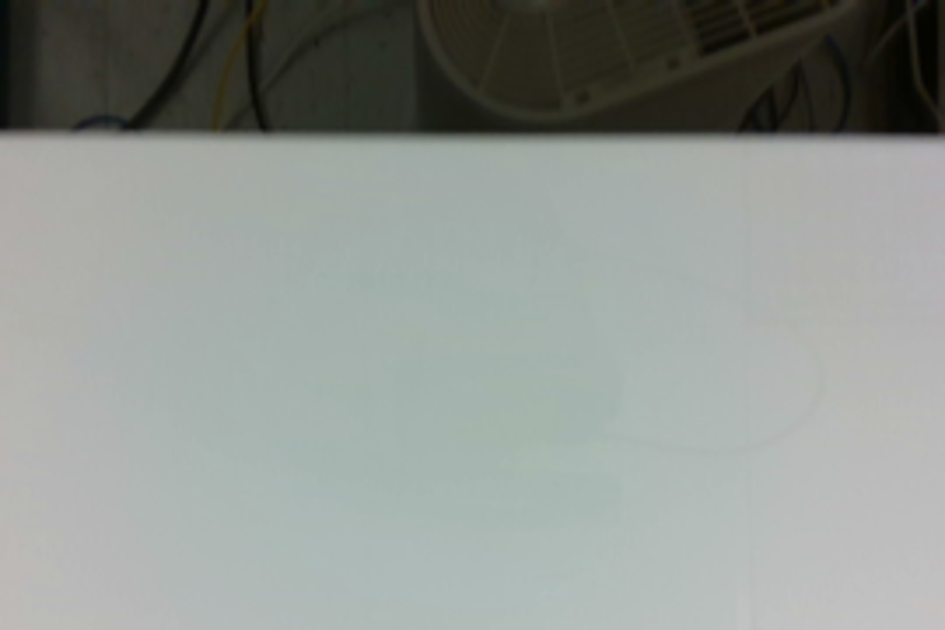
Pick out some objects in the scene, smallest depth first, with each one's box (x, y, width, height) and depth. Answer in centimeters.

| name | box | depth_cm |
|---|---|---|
| beige electric fan | [416, 0, 442, 133] | 98.7 |
| black cable | [126, 0, 84, 130] | 143.2 |
| black cable | [245, 0, 28, 133] | 143.5 |

